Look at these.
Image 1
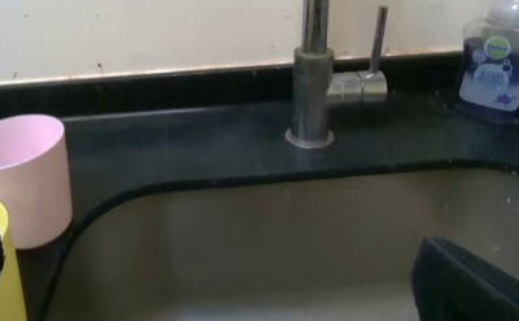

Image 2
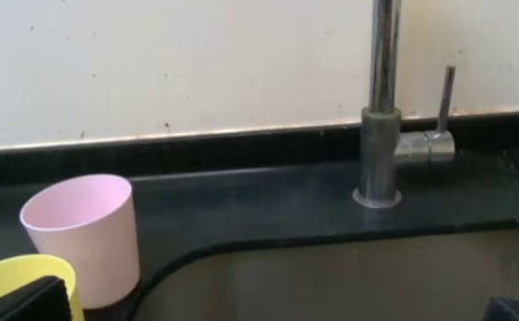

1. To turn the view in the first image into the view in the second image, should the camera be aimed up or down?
up
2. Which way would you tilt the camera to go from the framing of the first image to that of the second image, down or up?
up
